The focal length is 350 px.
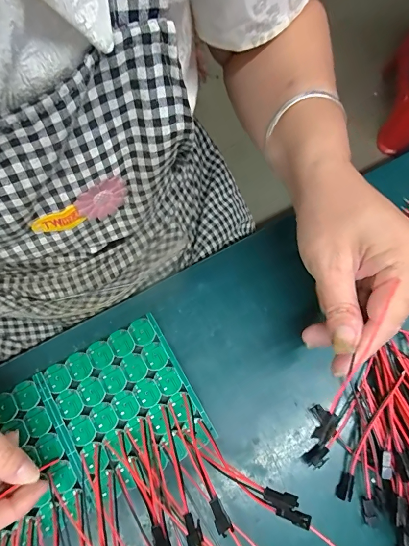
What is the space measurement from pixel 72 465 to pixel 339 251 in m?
0.236

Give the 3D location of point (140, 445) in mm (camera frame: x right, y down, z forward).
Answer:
(-47, 127, 243)

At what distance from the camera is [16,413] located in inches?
9.88

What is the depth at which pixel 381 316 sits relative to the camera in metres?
0.200

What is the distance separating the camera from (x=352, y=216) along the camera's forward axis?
0.213 m

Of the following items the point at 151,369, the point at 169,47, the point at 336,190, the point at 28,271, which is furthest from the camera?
the point at 28,271

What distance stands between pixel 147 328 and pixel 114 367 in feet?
0.130

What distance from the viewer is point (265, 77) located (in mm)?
315

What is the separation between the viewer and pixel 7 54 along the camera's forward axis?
0.530 ft

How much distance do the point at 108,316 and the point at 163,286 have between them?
0.171 feet

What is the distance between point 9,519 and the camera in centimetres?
18.9

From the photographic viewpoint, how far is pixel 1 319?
1.276 ft

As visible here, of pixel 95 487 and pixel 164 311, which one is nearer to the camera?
pixel 95 487

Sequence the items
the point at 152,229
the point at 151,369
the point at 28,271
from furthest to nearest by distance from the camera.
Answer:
the point at 152,229 > the point at 28,271 > the point at 151,369

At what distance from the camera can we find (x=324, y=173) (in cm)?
23.3

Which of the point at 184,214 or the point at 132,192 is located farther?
the point at 184,214

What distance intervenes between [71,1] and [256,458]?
0.943 ft

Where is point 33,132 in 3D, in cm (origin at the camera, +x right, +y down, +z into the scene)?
(-9.1, -7.3, 19.2)

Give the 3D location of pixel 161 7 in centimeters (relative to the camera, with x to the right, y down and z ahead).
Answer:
(-2.1, -12.8, 18.6)

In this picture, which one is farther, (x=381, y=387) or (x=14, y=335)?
(x=14, y=335)

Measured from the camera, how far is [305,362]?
0.903ft

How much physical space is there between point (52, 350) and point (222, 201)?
276 mm

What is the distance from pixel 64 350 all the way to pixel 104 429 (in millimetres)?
73
